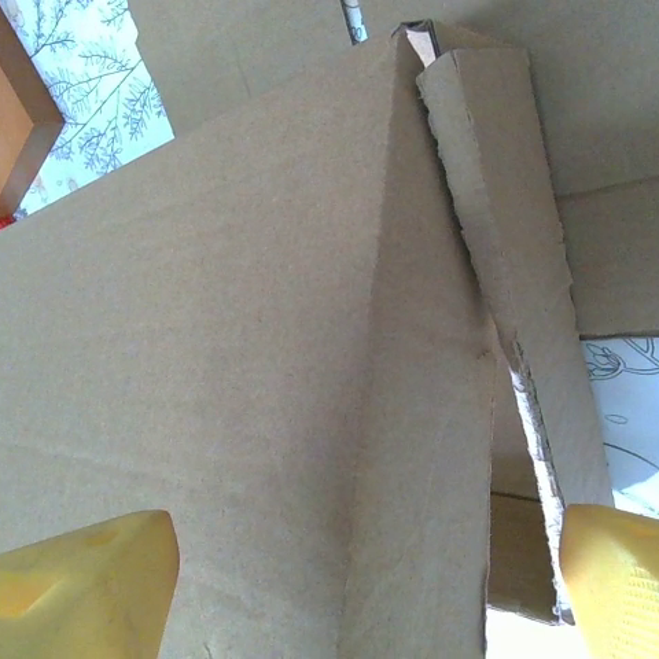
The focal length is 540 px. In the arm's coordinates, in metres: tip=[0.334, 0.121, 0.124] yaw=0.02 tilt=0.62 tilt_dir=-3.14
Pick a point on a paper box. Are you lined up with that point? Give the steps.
Paper box: at (238, 337)
Spot straight below the gripper: (369, 533)
Error right in the image ≈ -0.047 m
Error up in the image ≈ 0.020 m
Image right, in the arm's axes = (cos(yaw), sin(yaw)) = (cos(0.02), sin(0.02)) = (1.000, 0.020)
Image up, in the arm's axes = (-sin(yaw), cos(yaw)) = (-0.020, 1.000)
Move = error right × image right + error up × image up = -0.047 × (1.000, 0.020) + 0.020 × (-0.020, 1.000) = (-0.047, 0.019) m
Target = tip + move = (0.334, 0.121) + (-0.047, 0.019) = (0.287, 0.140) m
Distance to move = √((-0.047)² + 0.019²) = 0.051 m
Lined up (within 0.02 m)? 0.051 ≥ 0.02, so no
